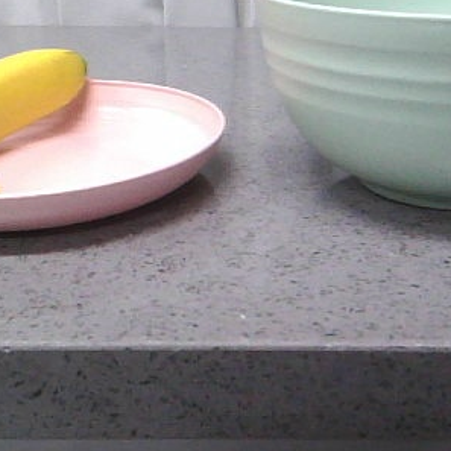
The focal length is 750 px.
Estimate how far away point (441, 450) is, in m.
0.29
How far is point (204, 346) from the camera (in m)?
0.25
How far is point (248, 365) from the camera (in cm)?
25.3
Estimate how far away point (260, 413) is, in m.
0.26
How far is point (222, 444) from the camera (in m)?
0.29
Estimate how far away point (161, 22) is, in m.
0.84
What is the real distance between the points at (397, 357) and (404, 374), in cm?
0.7
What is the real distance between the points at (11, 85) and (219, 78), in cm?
46.5
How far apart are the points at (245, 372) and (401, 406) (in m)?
0.06
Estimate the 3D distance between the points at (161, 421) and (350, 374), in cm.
6.8
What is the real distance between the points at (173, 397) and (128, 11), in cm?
65.8
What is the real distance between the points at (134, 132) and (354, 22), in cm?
20.5
